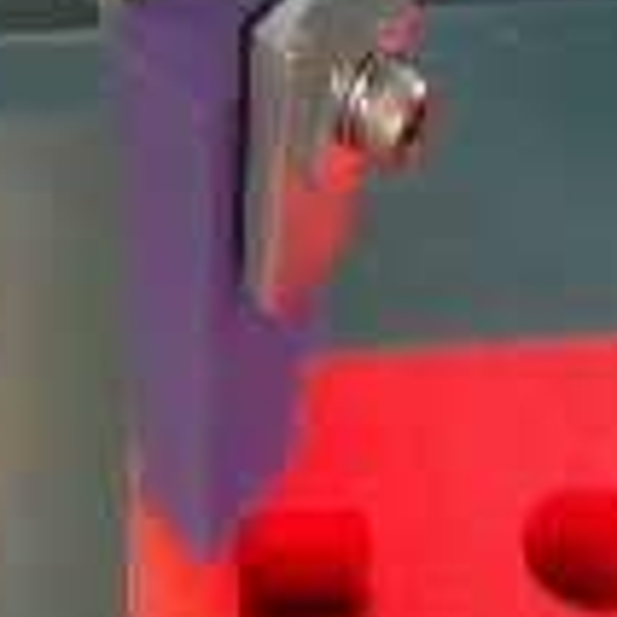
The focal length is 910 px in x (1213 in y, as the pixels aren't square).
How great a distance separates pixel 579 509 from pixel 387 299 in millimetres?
101

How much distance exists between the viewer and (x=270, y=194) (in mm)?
134

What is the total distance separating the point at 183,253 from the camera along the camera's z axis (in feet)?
0.473

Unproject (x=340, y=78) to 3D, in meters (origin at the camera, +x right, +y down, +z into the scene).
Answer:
(0.004, -0.022, 0.118)

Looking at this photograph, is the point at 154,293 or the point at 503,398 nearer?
the point at 154,293

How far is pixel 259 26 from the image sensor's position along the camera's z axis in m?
0.125

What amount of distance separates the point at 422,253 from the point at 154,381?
189 mm

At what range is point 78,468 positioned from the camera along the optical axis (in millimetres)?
300

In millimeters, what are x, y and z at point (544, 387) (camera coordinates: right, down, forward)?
(65, 17, 265)

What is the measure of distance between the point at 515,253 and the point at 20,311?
183 millimetres

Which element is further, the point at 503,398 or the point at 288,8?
the point at 503,398

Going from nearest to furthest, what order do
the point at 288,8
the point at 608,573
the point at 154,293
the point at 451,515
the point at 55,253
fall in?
1. the point at 288,8
2. the point at 154,293
3. the point at 451,515
4. the point at 608,573
5. the point at 55,253

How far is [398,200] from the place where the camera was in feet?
1.168

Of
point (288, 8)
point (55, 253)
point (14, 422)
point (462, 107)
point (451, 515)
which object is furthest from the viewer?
point (462, 107)

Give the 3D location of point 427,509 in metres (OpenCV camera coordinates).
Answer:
(0.031, 0.040, 0.246)

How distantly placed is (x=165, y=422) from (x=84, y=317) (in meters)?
0.158

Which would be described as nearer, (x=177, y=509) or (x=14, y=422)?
(x=177, y=509)

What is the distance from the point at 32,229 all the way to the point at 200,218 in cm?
22.5

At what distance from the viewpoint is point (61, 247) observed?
34.0 centimetres

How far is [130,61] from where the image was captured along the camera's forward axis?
130 millimetres

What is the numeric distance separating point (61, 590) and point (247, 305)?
6.09 inches

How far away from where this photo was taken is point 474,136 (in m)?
0.372

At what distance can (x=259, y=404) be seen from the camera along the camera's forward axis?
7.17 inches
